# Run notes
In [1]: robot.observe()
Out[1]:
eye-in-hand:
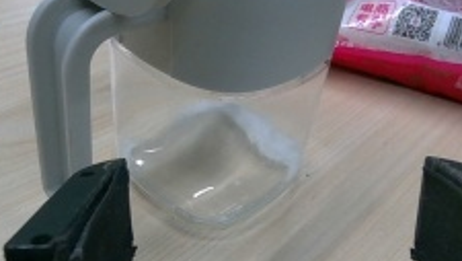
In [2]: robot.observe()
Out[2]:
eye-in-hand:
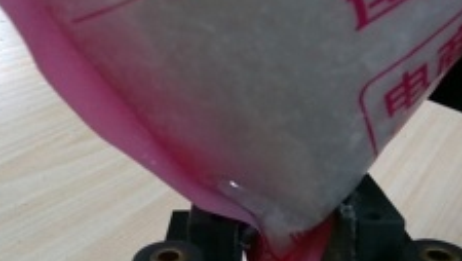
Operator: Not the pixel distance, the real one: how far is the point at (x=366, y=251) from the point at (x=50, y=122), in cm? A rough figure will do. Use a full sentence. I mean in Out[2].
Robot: distance from the point at (x=366, y=251) to the point at (x=50, y=122) is roughly 21 cm
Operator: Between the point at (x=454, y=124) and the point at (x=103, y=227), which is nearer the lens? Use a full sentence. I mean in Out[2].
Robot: Comparing the point at (x=103, y=227) and the point at (x=454, y=124), the smaller distance from the camera belongs to the point at (x=103, y=227).
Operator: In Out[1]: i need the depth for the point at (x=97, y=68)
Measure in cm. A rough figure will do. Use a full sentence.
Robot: By my estimate, the point at (x=97, y=68) is 27 cm from the camera.
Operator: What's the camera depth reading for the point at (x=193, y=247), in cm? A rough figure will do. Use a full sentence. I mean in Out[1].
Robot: From where the picture was taken, the point at (x=193, y=247) is about 17 cm away.
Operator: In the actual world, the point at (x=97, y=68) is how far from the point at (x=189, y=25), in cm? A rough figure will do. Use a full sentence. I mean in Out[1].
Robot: The straight-line distance between the point at (x=97, y=68) and the point at (x=189, y=25) is 16 cm.
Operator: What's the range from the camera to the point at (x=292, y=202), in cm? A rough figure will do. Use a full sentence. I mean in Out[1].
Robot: The depth of the point at (x=292, y=202) is 20 cm.
